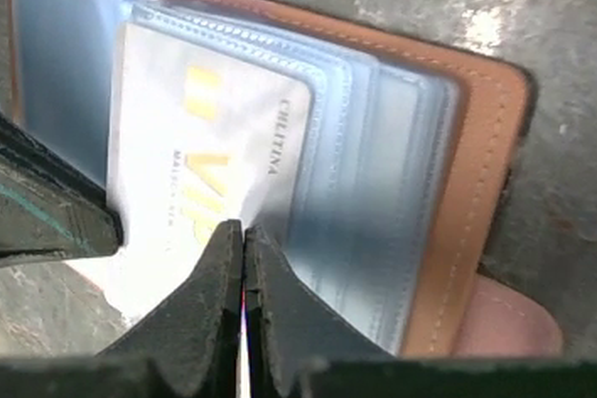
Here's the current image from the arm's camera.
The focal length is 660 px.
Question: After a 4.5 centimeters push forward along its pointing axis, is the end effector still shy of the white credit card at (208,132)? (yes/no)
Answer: No.

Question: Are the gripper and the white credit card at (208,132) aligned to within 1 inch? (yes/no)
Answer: Yes.

